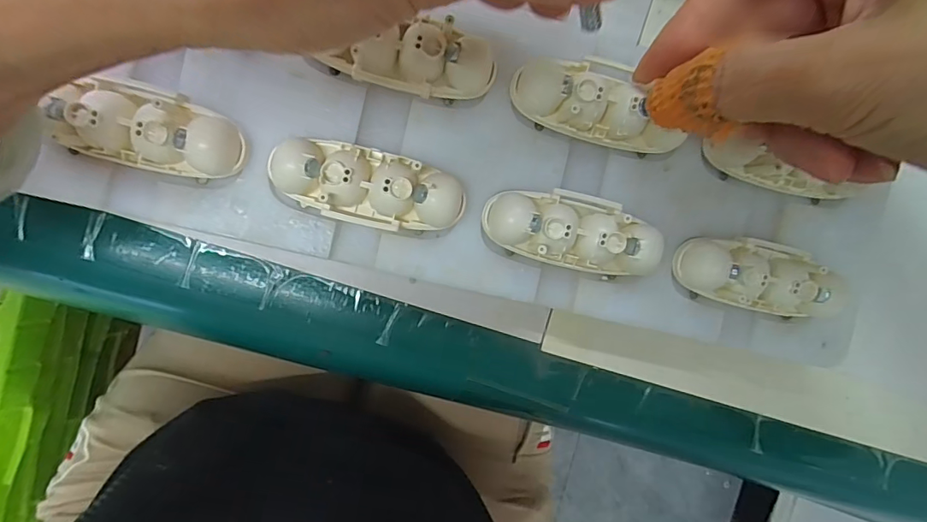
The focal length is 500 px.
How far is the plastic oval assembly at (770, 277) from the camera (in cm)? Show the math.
Endpoints: (673, 255), (847, 299)
Actual size ~ 6.6 cm
Size in the image = sqrt((847 - 673)**2 + (299 - 255)**2) = 179 px
Distance from the camera = focal length * actual size / size in the image = 500 * 6.6 / 179 = 18.4 cm
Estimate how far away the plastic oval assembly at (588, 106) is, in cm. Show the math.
Endpoints: (509, 88), (687, 136)
Actual size ~ 6.3 cm
Size in the image = sqrt((687 - 509)**2 + (136 - 88)**2) = 184 px
Distance from the camera = focal length * actual size / size in the image = 500 * 6.3 / 184 = 17.1 cm
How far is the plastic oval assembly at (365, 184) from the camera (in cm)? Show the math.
Endpoints: (266, 164), (464, 209)
Actual size ~ 6.7 cm
Size in the image = sqrt((464 - 266)**2 + (209 - 164)**2) = 203 px
Distance from the camera = focal length * actual size / size in the image = 500 * 6.7 / 203 = 16.5 cm
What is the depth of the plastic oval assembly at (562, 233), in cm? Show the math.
Endpoints: (485, 205), (663, 254)
Actual size ~ 6.4 cm
Size in the image = sqrt((663 - 485)**2 + (254 - 205)**2) = 185 px
Distance from the camera = focal length * actual size / size in the image = 500 * 6.4 / 185 = 17.3 cm
